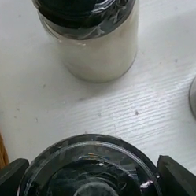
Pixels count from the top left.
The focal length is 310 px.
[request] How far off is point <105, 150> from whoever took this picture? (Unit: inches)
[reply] I'd say 4.5 in.
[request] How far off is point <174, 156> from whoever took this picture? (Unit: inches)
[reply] I'd say 9.7 in.
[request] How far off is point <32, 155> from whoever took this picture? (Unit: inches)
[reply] I'd say 10.2 in.
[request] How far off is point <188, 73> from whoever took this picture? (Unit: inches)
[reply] I'd say 10.3 in.
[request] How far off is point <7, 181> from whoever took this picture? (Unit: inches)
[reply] I'd say 4.5 in.
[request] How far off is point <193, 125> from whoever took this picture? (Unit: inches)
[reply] I'd say 9.9 in.
